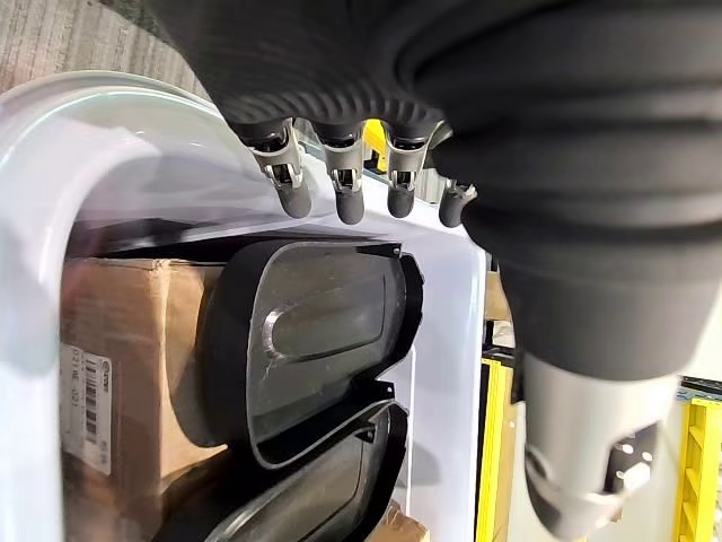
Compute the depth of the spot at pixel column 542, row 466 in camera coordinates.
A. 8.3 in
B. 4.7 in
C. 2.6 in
C
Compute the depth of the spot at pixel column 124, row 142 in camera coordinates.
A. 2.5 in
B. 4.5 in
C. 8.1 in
B
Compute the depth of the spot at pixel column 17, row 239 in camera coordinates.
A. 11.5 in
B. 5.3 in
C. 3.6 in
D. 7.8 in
C
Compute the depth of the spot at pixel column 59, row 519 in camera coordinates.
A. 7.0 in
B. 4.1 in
B
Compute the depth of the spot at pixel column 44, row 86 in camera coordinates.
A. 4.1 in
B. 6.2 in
A
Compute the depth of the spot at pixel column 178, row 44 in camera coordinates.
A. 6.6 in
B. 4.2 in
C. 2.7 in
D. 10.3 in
C
